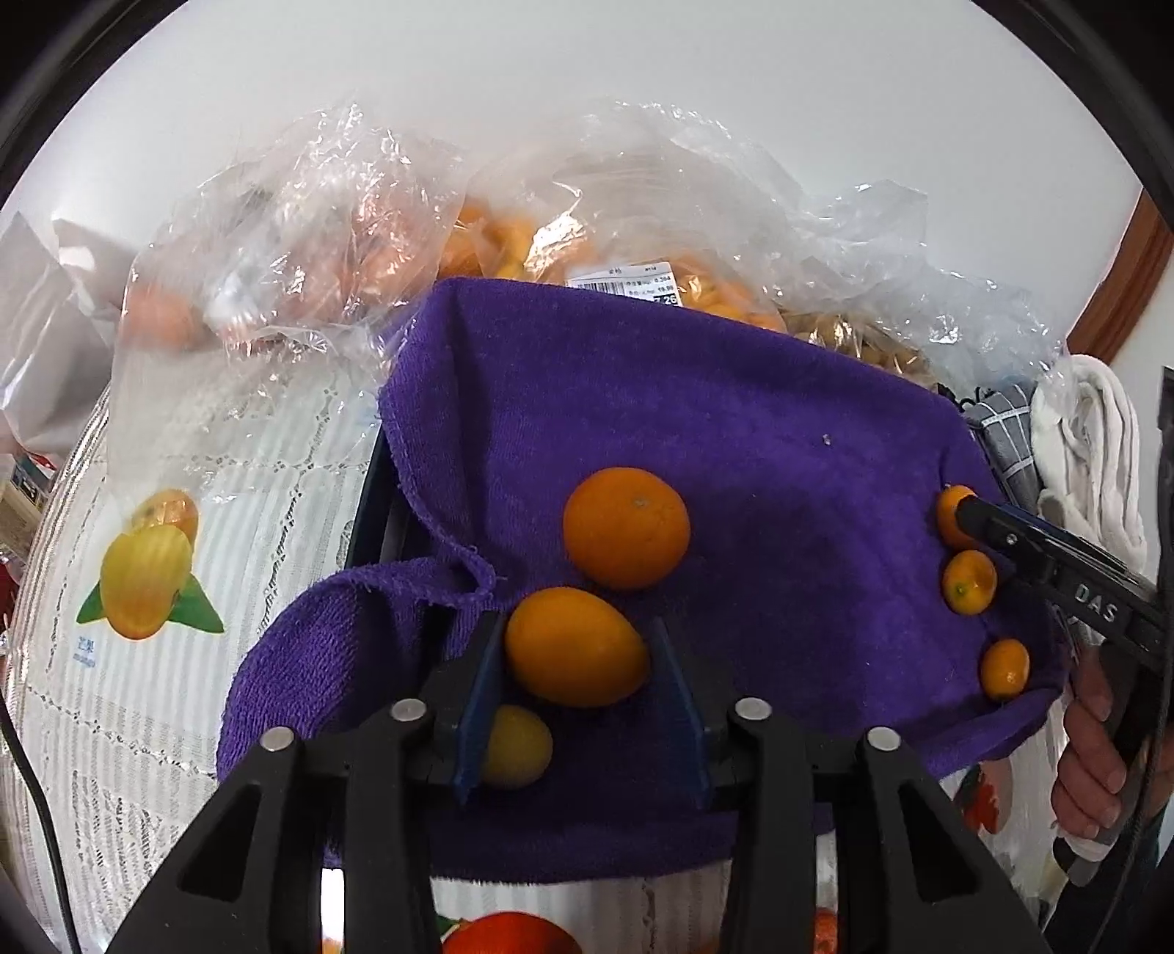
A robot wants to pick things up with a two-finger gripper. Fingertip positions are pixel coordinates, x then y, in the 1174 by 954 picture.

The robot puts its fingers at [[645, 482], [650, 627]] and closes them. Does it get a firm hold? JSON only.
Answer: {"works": true}

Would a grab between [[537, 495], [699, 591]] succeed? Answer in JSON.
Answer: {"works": true}

